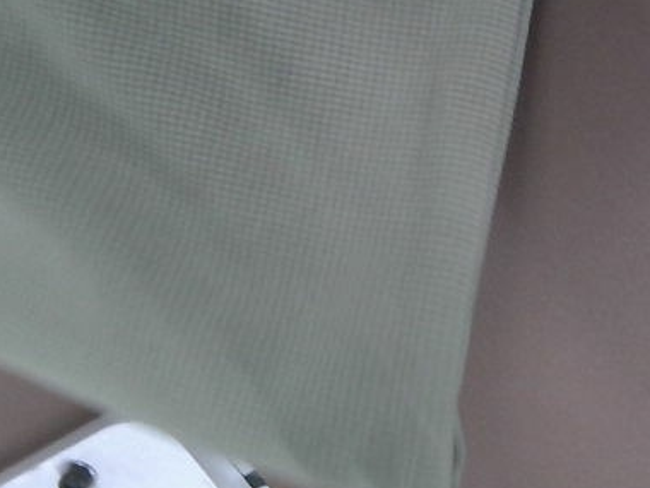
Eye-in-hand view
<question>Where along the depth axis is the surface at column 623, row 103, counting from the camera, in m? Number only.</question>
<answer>0.216</answer>
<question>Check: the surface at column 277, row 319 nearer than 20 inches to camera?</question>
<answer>Yes</answer>
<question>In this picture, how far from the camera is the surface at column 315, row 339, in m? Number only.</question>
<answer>0.236</answer>
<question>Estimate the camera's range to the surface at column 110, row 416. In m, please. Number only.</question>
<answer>0.288</answer>
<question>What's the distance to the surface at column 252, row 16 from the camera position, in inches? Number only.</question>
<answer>8.1</answer>
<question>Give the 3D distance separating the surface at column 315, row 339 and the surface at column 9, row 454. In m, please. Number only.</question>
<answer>0.141</answer>
